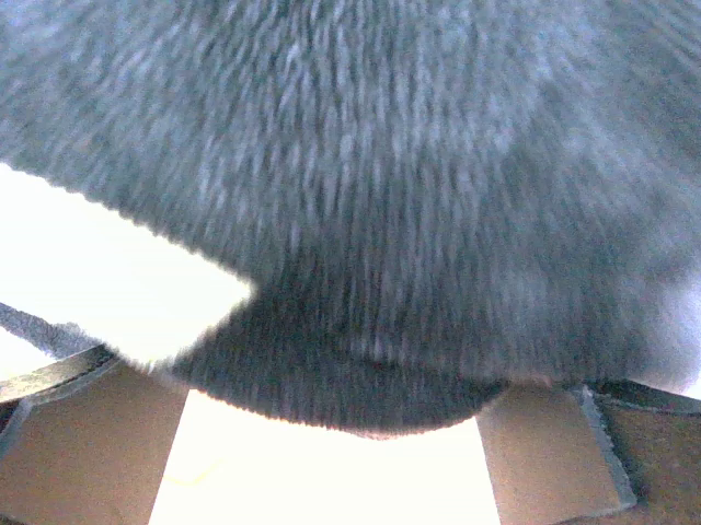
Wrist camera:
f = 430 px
distance from camera to the spot at (531,249)? Use a full sentence.
Answer: Seen from the camera, the spot at (531,249) lies at a depth of 74 mm.
What distance separates the spot at (66,382) from the camera? Use a full sentence.
Answer: The spot at (66,382) is at a depth of 80 mm.
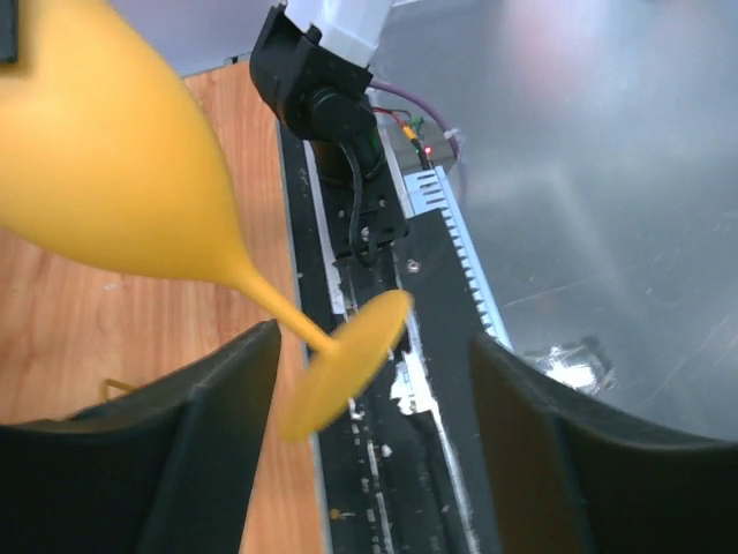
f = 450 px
distance from camera to the spot at (702,49)? Use a full sentence.
Answer: Seen from the camera, the spot at (702,49) lies at a depth of 459 mm.
What distance separates the spot at (340,447) from the camera? Use a full sentence.
Answer: The spot at (340,447) is at a depth of 329 mm.
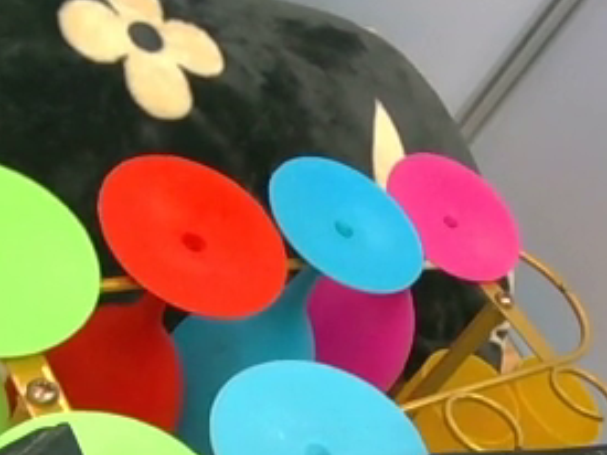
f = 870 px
distance from camera to the spot at (193,398)? Use a full sentence.
Answer: Seen from the camera, the spot at (193,398) lies at a depth of 407 mm.
What distance separates the spot at (235,146) from the camera? Use a full sentence.
Answer: The spot at (235,146) is at a depth of 562 mm.
